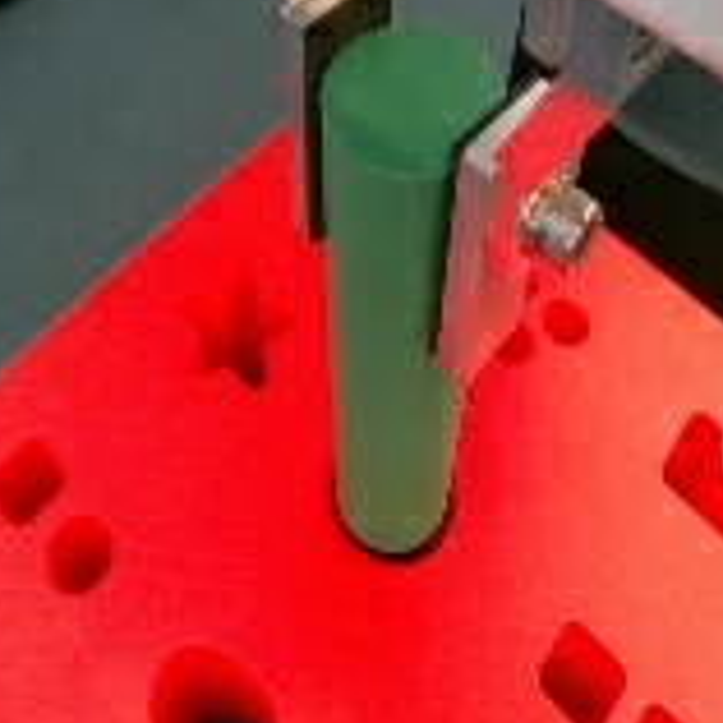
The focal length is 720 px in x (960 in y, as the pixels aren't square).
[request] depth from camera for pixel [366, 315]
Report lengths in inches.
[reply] Along the camera's viewing axis, pixel [366, 315] is 5.4 inches out.
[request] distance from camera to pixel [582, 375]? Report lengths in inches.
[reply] Pixel [582, 375] lies at roughly 8.8 inches from the camera.
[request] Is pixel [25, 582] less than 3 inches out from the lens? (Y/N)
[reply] N
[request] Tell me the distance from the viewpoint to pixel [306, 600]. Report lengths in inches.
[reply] The distance between the lens and pixel [306, 600] is 7.4 inches.
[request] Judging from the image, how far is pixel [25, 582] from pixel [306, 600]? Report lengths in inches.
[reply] The real-world distance between pixel [25, 582] and pixel [306, 600] is approximately 2.9 inches.
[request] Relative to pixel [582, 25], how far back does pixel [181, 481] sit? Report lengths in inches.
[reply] The depth gap between pixel [582, 25] and the farther pixel [181, 481] is 4.0 inches.
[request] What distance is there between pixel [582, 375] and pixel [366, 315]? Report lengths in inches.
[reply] The distance separating pixel [582, 375] and pixel [366, 315] is roughly 4.4 inches.
